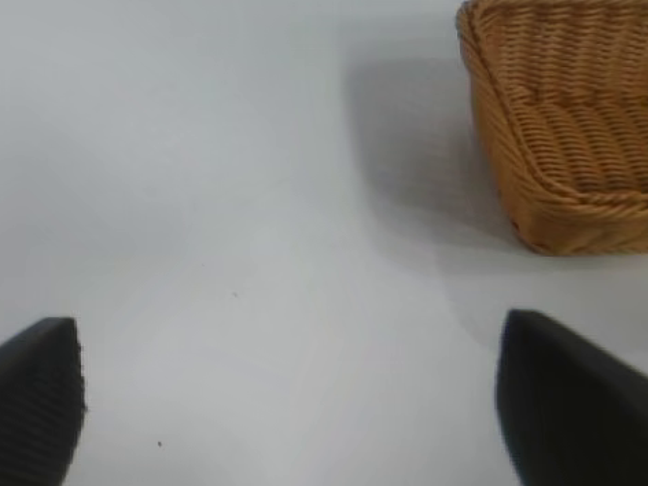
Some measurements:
Roughly how far is point column 164, row 441 from point column 168, row 120 in the actual scene? Reply in plain English.
242mm or so.
Compare the depth of point column 574, row 231 and point column 168, row 120; which is closer to the camera? Reply in plain English.
Looks like point column 574, row 231.
Estimate the distance between the camera and point column 540, row 472. Reply in plain English.
Depth: 112mm.
How far from the camera would you say point column 164, row 441 is? Reply in plain English.
It's about 360mm away.
How far are point column 574, row 231 and point column 102, row 413 from each other? Reply in plain English.
About 275mm.
Depth to point column 578, row 199, please. Reply in plain English.
I'd say 380mm.
For the log: distance between point column 540, row 472 and point column 647, row 371? Reply in plain English.
That's roughly 333mm.
